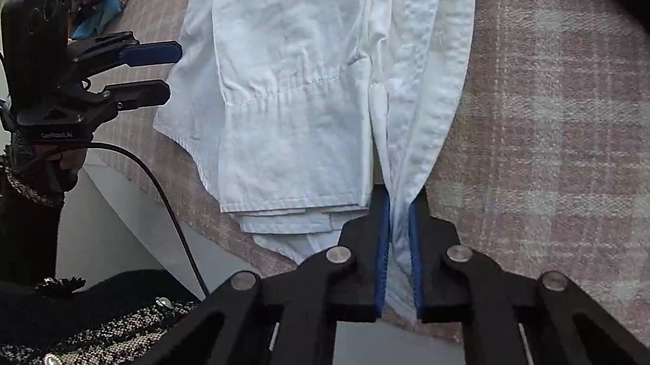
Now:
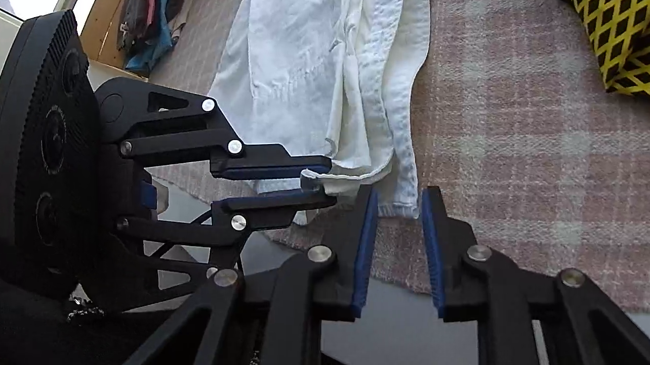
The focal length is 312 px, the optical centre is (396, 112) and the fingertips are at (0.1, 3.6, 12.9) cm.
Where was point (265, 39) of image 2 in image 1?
[235, 18]
